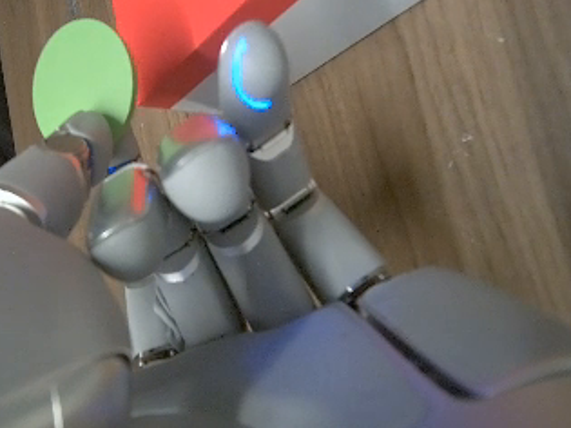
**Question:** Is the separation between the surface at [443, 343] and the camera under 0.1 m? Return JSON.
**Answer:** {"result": true}

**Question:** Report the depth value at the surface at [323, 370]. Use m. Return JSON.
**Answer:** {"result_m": 0.070}

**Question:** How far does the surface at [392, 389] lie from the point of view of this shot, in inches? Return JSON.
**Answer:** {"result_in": 2.6}

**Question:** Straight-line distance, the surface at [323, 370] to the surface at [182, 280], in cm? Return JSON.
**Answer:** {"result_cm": 4.3}

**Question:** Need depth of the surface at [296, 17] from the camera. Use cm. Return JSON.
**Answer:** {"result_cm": 17.3}

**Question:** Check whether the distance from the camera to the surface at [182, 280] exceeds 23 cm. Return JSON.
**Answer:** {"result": false}

